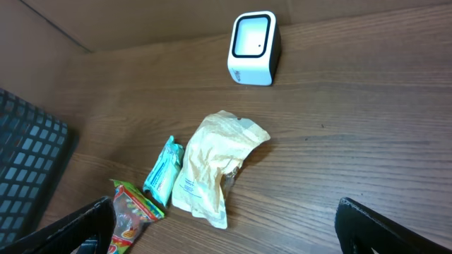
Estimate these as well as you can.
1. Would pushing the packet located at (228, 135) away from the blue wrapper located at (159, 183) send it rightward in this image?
yes
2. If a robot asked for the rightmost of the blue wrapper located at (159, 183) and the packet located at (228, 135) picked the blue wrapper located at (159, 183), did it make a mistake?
yes
